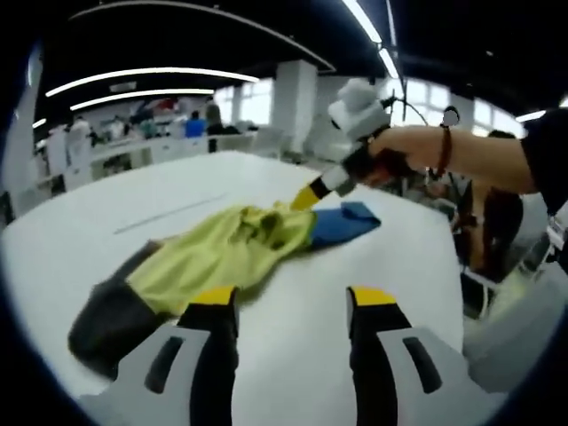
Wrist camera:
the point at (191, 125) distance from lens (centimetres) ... 210.0
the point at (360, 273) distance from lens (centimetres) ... 25.2
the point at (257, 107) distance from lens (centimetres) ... 492.7
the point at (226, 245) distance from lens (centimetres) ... 22.1
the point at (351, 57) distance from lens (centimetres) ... 315.1
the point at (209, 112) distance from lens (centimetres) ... 390.3
